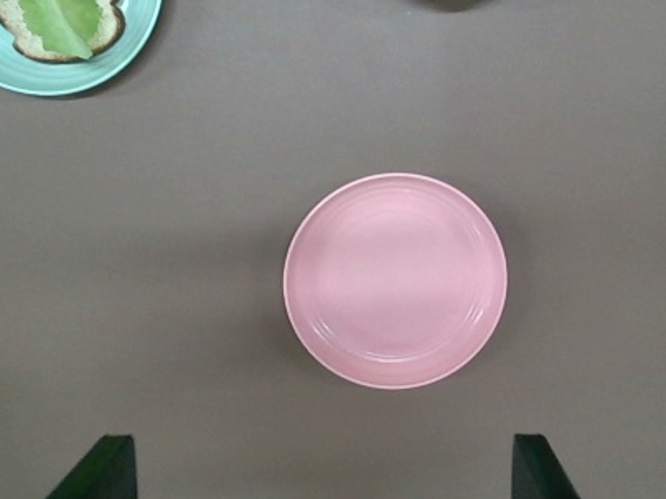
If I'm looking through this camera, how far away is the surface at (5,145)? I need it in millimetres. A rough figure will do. Maybe 564 millimetres.
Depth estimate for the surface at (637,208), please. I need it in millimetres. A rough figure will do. It's about 574 millimetres away.
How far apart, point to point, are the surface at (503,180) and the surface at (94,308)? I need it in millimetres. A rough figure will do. Best guess: 390 millimetres.
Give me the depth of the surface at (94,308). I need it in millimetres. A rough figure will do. Roughly 596 millimetres.
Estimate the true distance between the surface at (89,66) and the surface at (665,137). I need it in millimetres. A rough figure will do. Approximately 511 millimetres.
